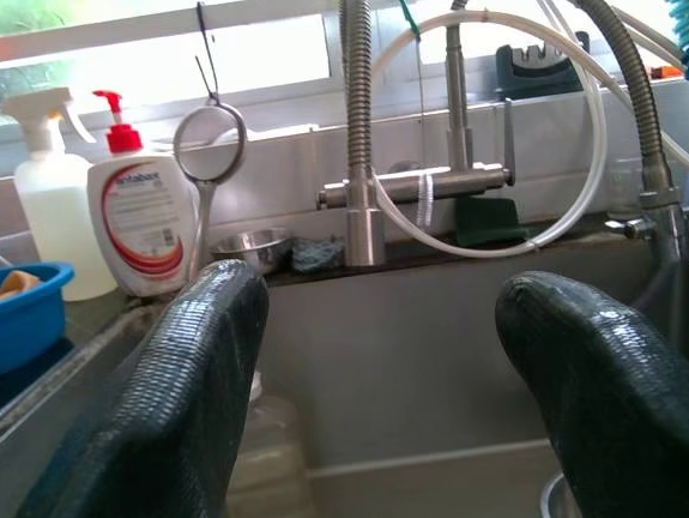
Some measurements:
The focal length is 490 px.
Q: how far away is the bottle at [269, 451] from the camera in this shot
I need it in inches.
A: 17.0 inches
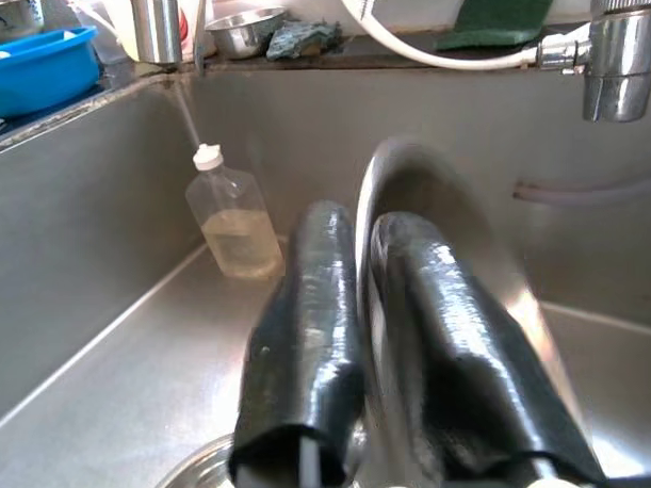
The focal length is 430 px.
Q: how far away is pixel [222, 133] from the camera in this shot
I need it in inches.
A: 19.2 inches
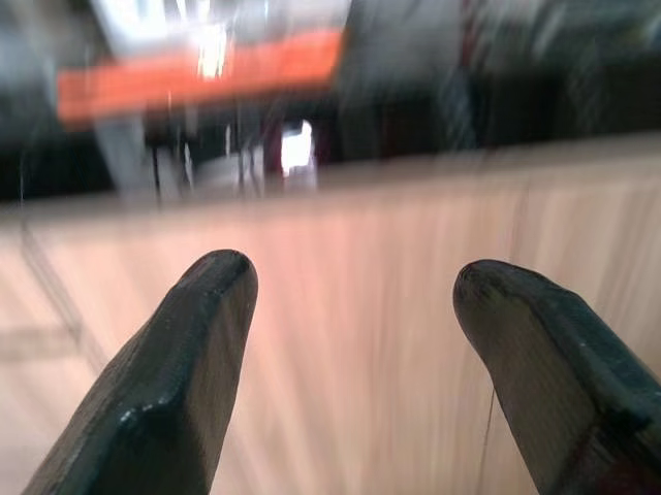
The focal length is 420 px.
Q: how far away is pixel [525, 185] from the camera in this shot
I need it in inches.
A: 14.3 inches
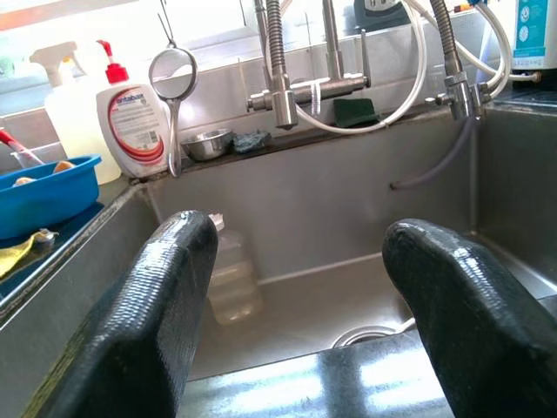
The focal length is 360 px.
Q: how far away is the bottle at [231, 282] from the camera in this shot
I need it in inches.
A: 20.3 inches
